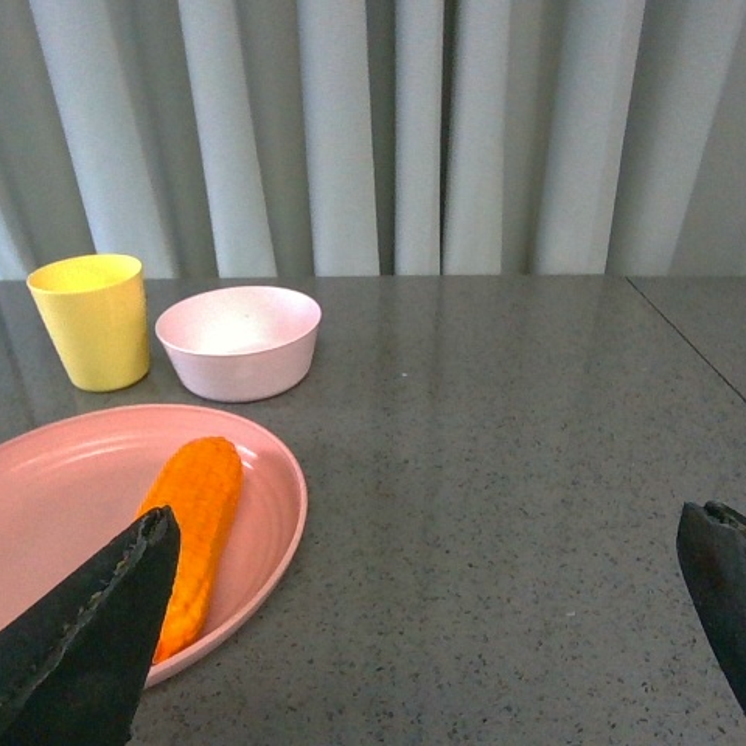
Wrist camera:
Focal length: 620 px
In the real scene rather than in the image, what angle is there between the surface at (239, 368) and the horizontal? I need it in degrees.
75 deg.
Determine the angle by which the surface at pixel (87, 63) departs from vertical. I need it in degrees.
5 deg.
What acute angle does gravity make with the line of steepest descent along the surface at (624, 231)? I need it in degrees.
3 deg.
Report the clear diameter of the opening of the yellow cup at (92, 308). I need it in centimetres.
6.7 cm.
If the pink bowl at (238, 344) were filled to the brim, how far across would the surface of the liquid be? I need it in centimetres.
11.7 cm.
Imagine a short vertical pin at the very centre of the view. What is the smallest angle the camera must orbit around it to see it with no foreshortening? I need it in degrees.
29 deg.
